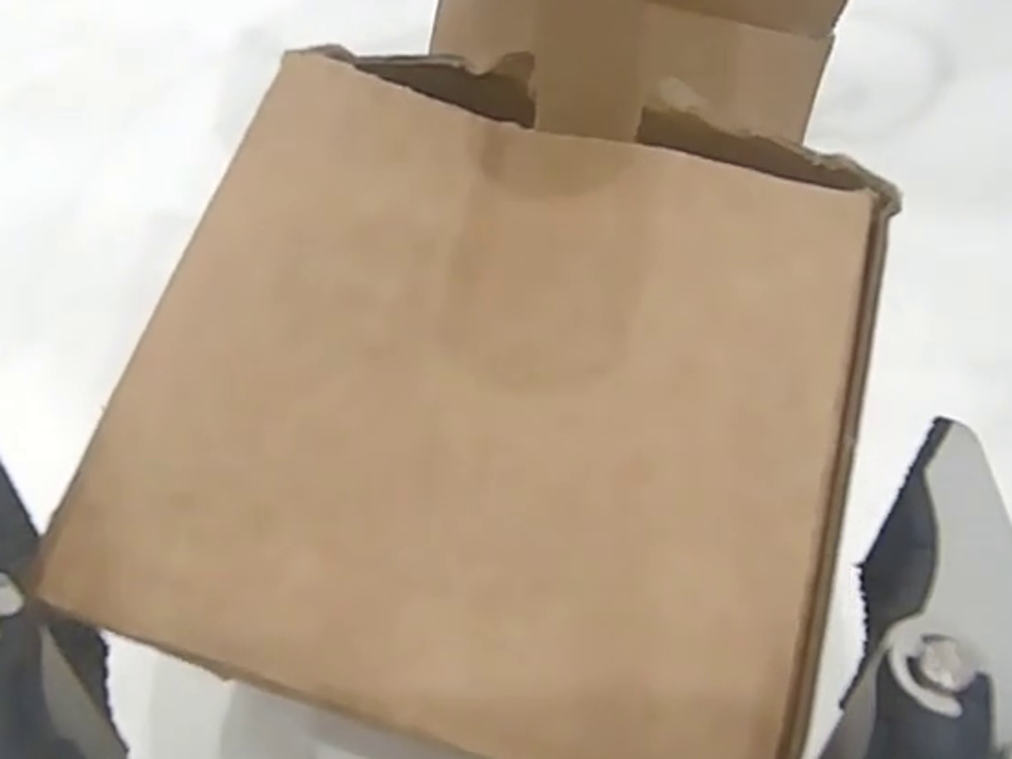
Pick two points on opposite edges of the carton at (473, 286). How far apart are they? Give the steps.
Real span ≈ 9.1 cm
Opposite edges: (213, 201), (857, 413)
Apparent span = √((857 - 213)² + (413 - 201)²) = 678 px
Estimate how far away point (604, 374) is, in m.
0.108
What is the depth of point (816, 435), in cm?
10.8
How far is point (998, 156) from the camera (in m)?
0.243
